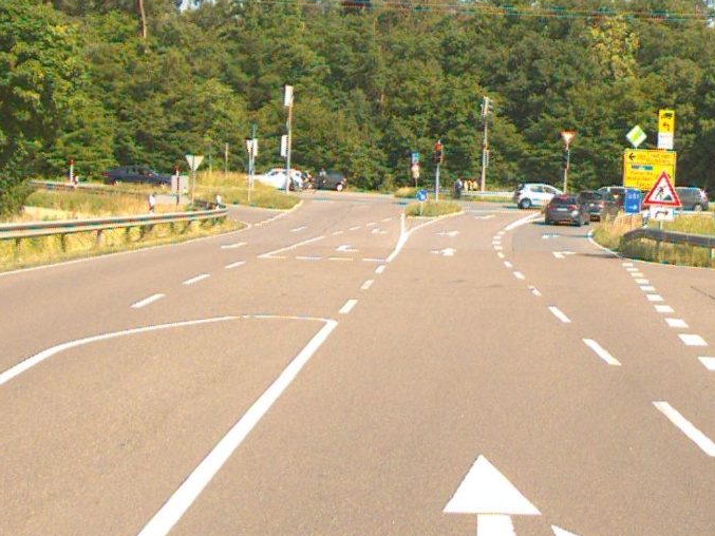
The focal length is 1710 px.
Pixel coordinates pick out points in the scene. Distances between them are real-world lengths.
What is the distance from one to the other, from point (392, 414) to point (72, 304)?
1207cm

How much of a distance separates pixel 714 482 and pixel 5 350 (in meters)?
9.17

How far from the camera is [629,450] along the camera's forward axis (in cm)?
1084

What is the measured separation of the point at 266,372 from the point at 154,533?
7247 millimetres

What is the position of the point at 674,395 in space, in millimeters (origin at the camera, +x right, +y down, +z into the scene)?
(2652, 1019, 14154)

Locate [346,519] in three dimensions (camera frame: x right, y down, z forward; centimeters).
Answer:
(-5, 116, 835)

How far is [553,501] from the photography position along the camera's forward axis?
8888 mm

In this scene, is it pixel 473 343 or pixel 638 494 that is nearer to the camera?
pixel 638 494

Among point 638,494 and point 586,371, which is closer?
point 638,494

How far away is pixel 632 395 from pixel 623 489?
4710 millimetres

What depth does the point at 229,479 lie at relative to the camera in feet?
30.9

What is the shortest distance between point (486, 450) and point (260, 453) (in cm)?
142

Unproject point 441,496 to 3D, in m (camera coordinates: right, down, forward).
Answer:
(0.45, 1.15, 9.04)

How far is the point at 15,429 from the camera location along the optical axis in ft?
37.3

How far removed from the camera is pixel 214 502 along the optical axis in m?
8.78

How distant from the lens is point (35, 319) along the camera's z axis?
2106 centimetres

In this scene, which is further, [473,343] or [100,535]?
[473,343]

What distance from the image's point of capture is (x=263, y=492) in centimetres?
919

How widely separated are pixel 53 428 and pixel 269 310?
12.3m

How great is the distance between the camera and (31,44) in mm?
67787

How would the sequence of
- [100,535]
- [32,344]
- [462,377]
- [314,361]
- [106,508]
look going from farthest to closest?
1. [32,344]
2. [314,361]
3. [462,377]
4. [106,508]
5. [100,535]

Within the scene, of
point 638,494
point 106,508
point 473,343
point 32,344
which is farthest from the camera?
point 473,343

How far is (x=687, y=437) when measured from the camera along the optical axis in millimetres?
11490
